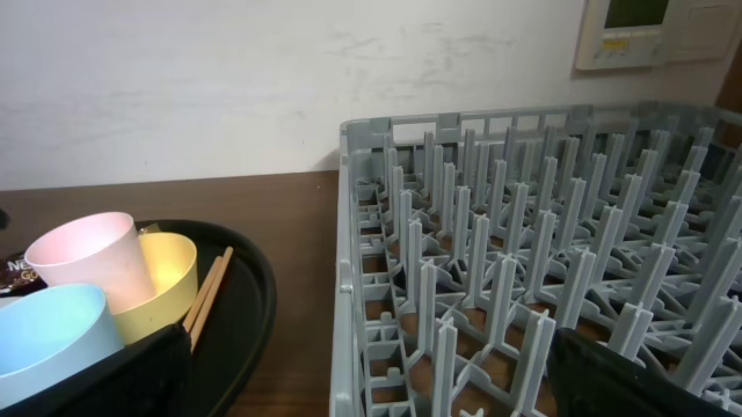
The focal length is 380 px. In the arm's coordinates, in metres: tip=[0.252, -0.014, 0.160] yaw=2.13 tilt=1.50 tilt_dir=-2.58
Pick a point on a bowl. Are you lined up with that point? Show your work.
Bowl: at (58, 326)
Spot straight below the gripper: below the picture
Gap right in the picture ≈ -0.220 m
Gap up in the picture ≈ 0.116 m
Picture right, in the arm's axes = (cos(yaw), sin(yaw)) = (cos(2.13), sin(2.13)) = (-0.531, 0.848)
Picture up, in the arm's axes = (-sin(yaw), cos(yaw)) = (-0.848, -0.531)
Move = gap right × picture right + gap up × picture up = -0.220 × (-0.531, 0.848) + 0.116 × (-0.848, -0.531) = (0.018, -0.248) m
Goal = tip + move = (0.252, -0.014) + (0.018, -0.248) = (0.270, -0.262) m
Distance to move = √(0.018² + (-0.248)²) = 0.249 m
Lined up (within 0.02 m)? 0.249 ≥ 0.02, so no
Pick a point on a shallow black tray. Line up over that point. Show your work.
Shallow black tray: at (238, 328)
Spot straight below the gripper: below the picture
Gap right in the picture ≈ -0.123 m
Gap up in the picture ≈ 0.167 m
Picture right, in the arm's axes = (cos(yaw), sin(yaw)) = (cos(2.13), sin(2.13)) = (-0.531, 0.848)
Picture up, in the arm's axes = (-sin(yaw), cos(yaw)) = (-0.848, -0.531)
Move = gap right × picture right + gap up × picture up = -0.123 × (-0.531, 0.848) + 0.167 × (-0.848, -0.531) = (-0.076, -0.193) m
Goal = tip + move = (0.252, -0.014) + (-0.076, -0.193) = (0.176, -0.207) m
Distance to move = √((-0.076)² + (-0.193)²) = 0.207 m
Lined up already (within 0.02 m)? 0.207 ≥ 0.02, so no
